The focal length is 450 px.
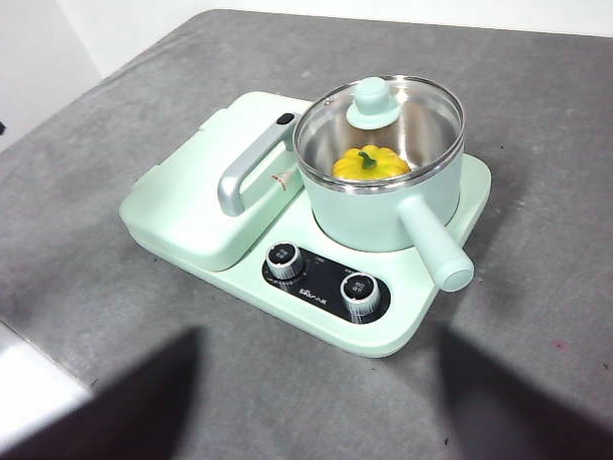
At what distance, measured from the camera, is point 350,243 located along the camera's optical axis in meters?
0.438

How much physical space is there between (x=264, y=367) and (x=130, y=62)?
792mm

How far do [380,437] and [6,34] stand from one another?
1436mm

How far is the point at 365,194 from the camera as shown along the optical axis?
378 mm

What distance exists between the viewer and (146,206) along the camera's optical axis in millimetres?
503

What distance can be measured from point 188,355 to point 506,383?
0.223 feet

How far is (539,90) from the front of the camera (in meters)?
0.625

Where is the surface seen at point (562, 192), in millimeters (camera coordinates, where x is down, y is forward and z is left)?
(-41, 501, -285)

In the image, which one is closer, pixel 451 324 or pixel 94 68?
pixel 451 324

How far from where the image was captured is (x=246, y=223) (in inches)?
17.96

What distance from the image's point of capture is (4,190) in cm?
74.0

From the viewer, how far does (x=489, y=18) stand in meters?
0.758

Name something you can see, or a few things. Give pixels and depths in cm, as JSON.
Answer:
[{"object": "pumpkin", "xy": [370, 164], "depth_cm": 40.4}]

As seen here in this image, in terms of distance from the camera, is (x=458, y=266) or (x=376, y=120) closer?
(x=458, y=266)

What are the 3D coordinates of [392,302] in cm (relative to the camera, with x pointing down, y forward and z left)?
(6.3, 39.4, -7.5)

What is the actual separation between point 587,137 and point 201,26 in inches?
32.33

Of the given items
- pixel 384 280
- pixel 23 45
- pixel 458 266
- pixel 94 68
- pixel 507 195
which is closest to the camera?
pixel 458 266

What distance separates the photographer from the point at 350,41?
2.735 ft
